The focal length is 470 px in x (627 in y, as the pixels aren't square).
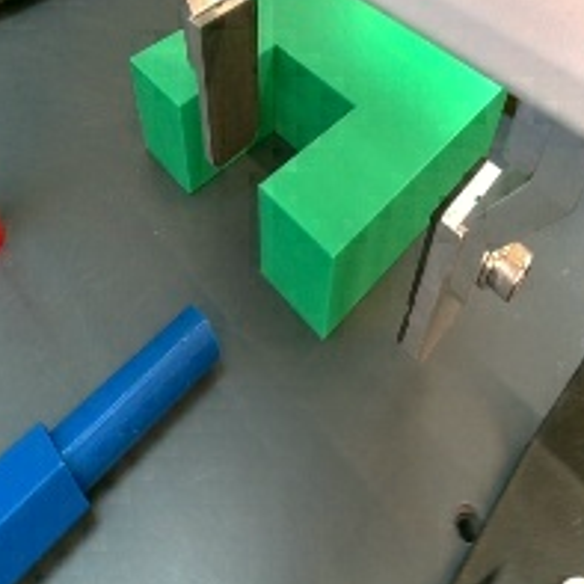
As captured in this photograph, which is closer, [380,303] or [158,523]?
[158,523]

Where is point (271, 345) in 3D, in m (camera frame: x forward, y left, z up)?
(0.148, 0.007, -0.013)

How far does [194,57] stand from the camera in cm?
14.8

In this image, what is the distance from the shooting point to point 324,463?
0.129 metres

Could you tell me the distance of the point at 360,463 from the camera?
5.11 inches

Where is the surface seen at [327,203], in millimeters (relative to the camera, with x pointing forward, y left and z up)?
(136, -10, 19)

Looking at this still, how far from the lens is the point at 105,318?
15.0cm

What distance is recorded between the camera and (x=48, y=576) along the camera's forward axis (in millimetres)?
112

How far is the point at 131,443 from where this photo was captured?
0.395 ft

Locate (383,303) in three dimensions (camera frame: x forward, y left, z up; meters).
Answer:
(0.157, -0.031, -0.003)

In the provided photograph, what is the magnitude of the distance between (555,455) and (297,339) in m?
0.077

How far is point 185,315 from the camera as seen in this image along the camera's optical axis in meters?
0.131

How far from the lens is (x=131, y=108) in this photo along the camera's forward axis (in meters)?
0.203

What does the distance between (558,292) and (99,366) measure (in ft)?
0.511

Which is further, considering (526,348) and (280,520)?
(526,348)

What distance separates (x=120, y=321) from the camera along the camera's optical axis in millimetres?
149

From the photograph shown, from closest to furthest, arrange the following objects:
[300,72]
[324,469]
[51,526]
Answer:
[51,526], [324,469], [300,72]

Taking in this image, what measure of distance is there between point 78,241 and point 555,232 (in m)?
0.178

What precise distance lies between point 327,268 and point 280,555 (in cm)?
5.9

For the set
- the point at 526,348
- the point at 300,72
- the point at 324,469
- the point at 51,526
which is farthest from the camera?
the point at 300,72

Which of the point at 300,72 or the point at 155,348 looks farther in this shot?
the point at 300,72

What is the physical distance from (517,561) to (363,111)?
11.1 centimetres

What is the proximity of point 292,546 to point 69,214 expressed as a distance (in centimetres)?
12.1
